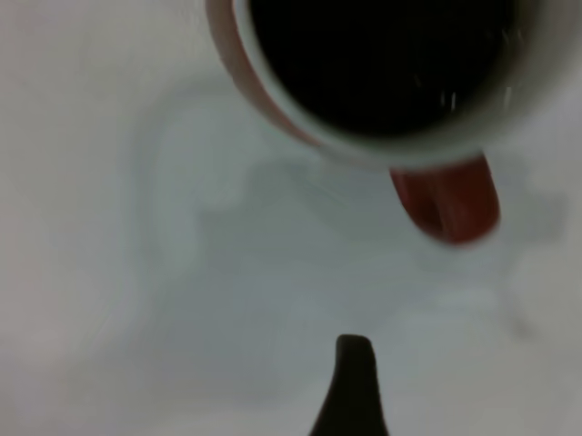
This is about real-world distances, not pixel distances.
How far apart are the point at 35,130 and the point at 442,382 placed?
0.221 metres

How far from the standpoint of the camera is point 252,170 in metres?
0.234

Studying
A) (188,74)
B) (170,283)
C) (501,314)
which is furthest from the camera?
(501,314)

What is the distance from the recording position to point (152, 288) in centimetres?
24.5

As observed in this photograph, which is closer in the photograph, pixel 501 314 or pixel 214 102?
pixel 214 102

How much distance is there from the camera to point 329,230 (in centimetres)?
24.7

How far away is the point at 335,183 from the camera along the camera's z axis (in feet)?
0.790

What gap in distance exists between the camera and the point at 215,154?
0.754ft

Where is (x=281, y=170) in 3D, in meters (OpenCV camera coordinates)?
(-0.002, -0.022, 0.236)

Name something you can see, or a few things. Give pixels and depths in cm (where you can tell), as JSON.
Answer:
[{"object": "coffee", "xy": [382, 55], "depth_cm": 21.5}, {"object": "handle", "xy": [446, 201]}]

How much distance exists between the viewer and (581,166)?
0.253 m

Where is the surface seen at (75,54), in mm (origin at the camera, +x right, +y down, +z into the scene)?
(-80, -64, 211)

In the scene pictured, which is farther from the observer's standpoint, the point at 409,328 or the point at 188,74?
the point at 409,328

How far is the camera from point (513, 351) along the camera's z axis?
0.921ft

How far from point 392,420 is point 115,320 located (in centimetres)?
14.7

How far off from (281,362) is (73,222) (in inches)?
4.51

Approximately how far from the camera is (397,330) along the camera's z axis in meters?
0.268

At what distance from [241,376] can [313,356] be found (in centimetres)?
3.6
